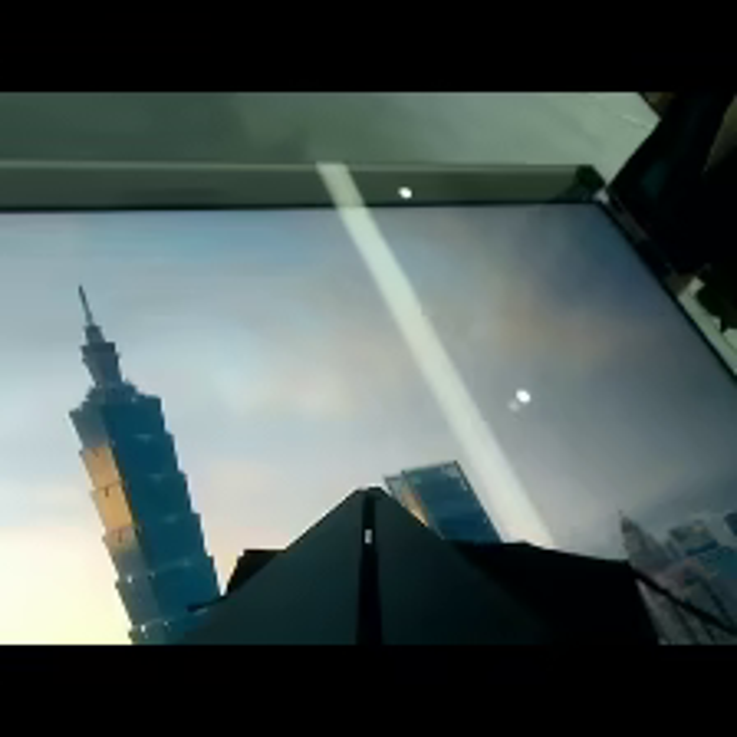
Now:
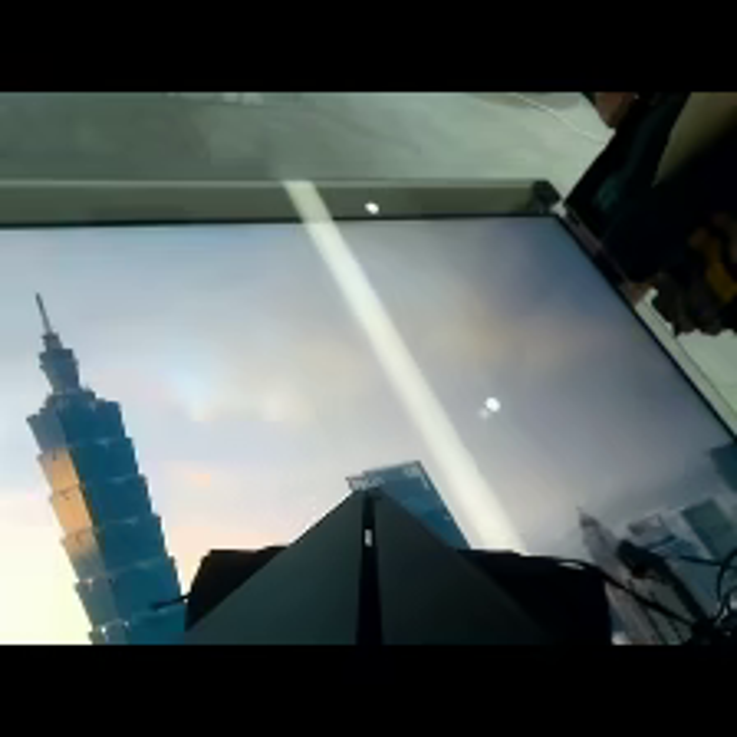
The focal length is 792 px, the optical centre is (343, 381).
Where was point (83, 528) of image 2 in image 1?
[124, 524]
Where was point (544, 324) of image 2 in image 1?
[585, 316]
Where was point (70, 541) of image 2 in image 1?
[111, 538]
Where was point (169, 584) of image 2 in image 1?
[209, 583]
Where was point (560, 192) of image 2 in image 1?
[604, 178]
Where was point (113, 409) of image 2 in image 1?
[153, 403]
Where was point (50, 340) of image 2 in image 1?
[93, 333]
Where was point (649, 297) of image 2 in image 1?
[694, 289]
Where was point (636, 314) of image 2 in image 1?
[680, 306]
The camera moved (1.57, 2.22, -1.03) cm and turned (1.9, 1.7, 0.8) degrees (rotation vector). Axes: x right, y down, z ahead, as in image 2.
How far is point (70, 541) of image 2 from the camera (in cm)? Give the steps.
In image 1: (111, 538)
Lens distortion: small
With the camera's turn undone = (111, 538) rotated by (-1.9, -1.7, -0.8) degrees = (86, 571)
Parallax in y = 571 - 541 = 30 px
Pixels from centre = 571 - 381 = 190 px
Depth = (focal length * move down - pixels from centre * move ahead) / parallax = (792 * 2.22 - 190 * (-1.03)) / 30 = (1758.24 - (-195.7)) / 30 = 1953.94 / 30 = 65.1 cm
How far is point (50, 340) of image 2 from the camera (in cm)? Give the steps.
In image 1: (93, 333)
Lens distortion: small
With the camera's turn undone = (93, 333) rotated by (-1.9, -1.7, -0.8) degrees = (67, 363)
Parallax in y = 363 - 340 = 23 px
Pixels from centre = 363 - 381 = -18 px
Depth = (focal length * move down - pixels from centre * move ahead) / parallax = (792 * 2.22 - (-18) * (-1.03)) / 23 = (1758.24 - 18.54) / 23 = 1739.7 / 23 = 75.6 cm
